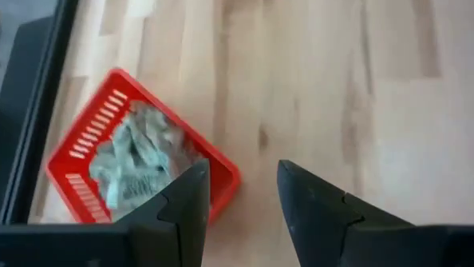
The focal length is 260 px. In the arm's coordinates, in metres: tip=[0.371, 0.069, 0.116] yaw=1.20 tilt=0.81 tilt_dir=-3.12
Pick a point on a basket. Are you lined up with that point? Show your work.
Basket: at (136, 159)
Spot straight below the gripper: (285, 197)
Gap right in the image ≈ -0.109 m
Gap up in the image ≈ 0.029 m
Image right, in the arm's axes = (cos(yaw), sin(yaw)) = (cos(1.20), sin(1.20)) = (0.362, 0.932)
Image up, in the arm's axes = (-sin(yaw), cos(yaw)) = (-0.932, 0.362)
Move = gap right × image right + gap up × image up = -0.109 × (0.362, 0.932) + 0.029 × (-0.932, 0.362) = (-0.066, -0.091) m
Goal = tip + move = (0.371, 0.069) + (-0.066, -0.091) = (0.305, -0.022) m
Length of the move = √((-0.066)² + (-0.091)²) = 0.112 m
Lined up (within 0.02 m)? 0.112 ≥ 0.02, so no
